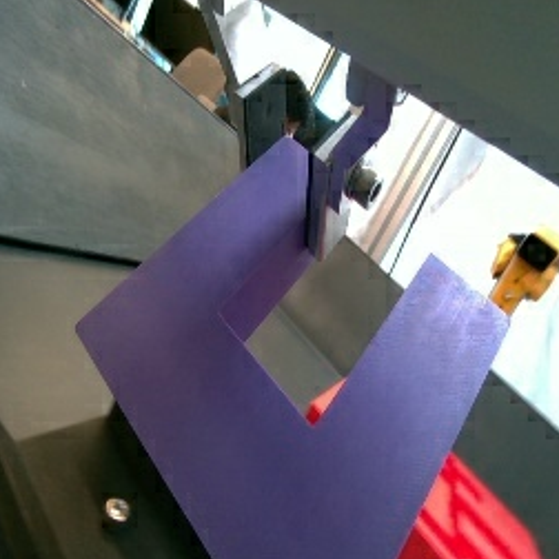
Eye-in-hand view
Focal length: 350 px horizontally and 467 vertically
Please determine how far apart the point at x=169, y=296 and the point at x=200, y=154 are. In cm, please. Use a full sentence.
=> The 3D distance between the point at x=169, y=296 and the point at x=200, y=154 comes to 43.3 cm.
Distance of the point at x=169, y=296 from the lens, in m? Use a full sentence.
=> The z-distance from the camera to the point at x=169, y=296 is 0.113 m.
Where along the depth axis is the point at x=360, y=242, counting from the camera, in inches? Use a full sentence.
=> In camera coordinates, the point at x=360, y=242 has a depth of 25.6 in.
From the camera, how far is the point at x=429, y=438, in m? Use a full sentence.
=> From the viewpoint of this photo, the point at x=429, y=438 is 0.095 m away.
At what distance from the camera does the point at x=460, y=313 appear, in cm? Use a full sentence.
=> The point at x=460, y=313 lies at roughly 11.3 cm from the camera.
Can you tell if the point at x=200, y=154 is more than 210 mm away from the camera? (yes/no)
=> yes
